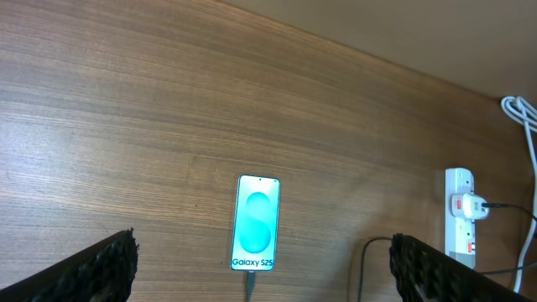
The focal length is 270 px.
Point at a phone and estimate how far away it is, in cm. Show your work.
Pixel: (258, 189)
Endpoints: (251, 270), (260, 177)
Apparent span = √((260 − 251)² + (270 − 177)²) = 93 px
True span ≈ 14.4 cm
Distance from the camera = focal length × true span ÷ apparent span = 270 × 14.4 ÷ 93 = 41.8 cm
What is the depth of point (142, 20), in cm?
43.6
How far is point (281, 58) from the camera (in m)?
0.509
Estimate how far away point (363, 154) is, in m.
0.531
